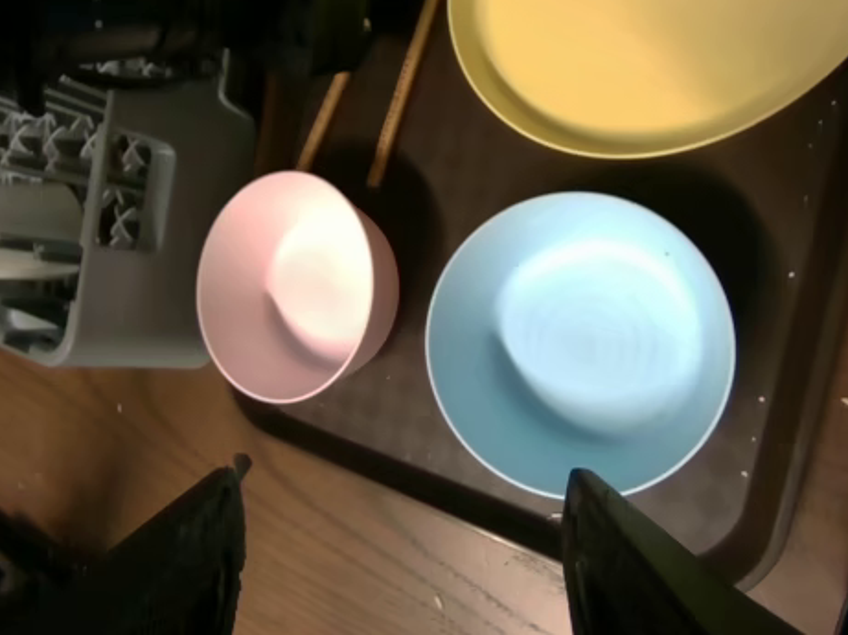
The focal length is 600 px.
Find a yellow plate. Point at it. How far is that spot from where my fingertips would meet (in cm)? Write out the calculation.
Where the fingertips would meet: pixel (394, 520), depth ~ 9.5 cm
Yellow plate: pixel (628, 65), depth ~ 26.8 cm
Ahead = object depth - fingertip depth = 26.8 - 9.5 = 17.3 cm
Right of the fingertips ~ 10.5 cm
Down from the fingertips ~ -14.1 cm
Total distance = sqrt(ahead**2 + right**2 + down**2) = sqrt(17.3**2 + 10.5**2 + (-14.1)**2) = 24.7 cm
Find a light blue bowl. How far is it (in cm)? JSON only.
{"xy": [582, 337], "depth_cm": 27.1}
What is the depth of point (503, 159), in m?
0.30
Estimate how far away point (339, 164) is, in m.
0.35
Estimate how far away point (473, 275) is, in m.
0.27
